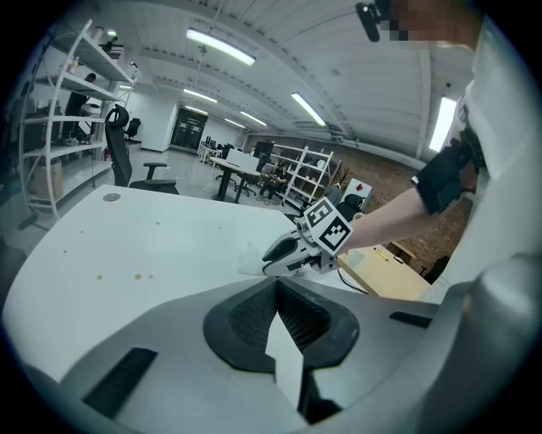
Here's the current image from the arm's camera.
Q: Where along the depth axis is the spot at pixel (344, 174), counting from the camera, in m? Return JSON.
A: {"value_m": 3.13}
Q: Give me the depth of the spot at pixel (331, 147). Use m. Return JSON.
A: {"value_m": 3.74}
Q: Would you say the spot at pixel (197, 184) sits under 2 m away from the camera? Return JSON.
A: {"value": false}
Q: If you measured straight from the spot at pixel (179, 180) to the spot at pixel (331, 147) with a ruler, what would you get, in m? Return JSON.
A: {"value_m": 4.47}
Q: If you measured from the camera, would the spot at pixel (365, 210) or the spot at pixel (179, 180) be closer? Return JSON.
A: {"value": "spot at pixel (179, 180)"}
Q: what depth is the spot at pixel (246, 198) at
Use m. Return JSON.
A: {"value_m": 3.08}
